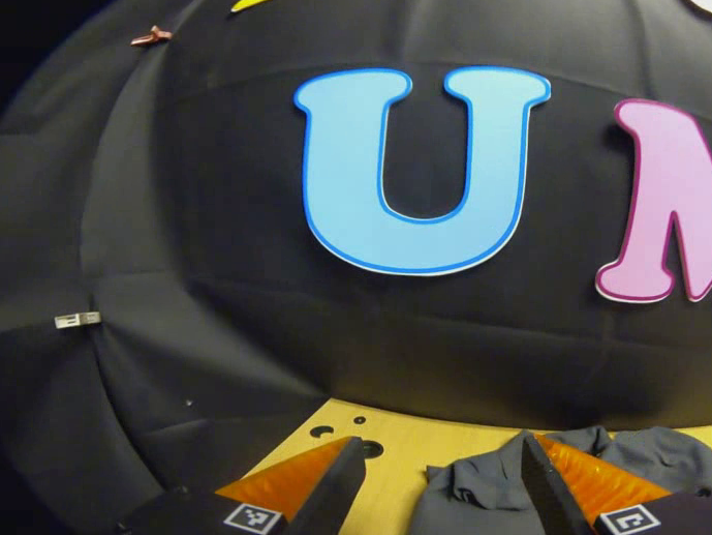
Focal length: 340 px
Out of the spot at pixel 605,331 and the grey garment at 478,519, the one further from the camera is the spot at pixel 605,331.
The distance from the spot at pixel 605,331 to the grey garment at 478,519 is 345 millimeters.
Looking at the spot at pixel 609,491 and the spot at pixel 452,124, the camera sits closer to the spot at pixel 609,491.
